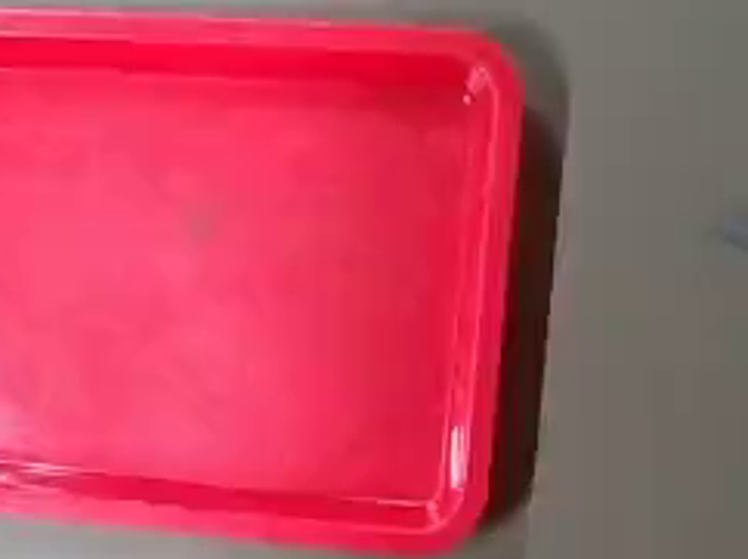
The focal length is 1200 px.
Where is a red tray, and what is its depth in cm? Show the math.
Position in the image: (193, 288)
Edge pixels: (175, 525), (212, 20)
Size in pixels = sqrt((212 - 175)^2 + (525 - 20)^2) = 506 px
True size ≈ 26.0 cm
Distance from the camera = focal length * true size / size in pixels = 1200 * 26.0 / 506 = 61.7 cm
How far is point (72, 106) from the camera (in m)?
0.65
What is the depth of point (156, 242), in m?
0.65
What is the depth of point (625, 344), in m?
0.62
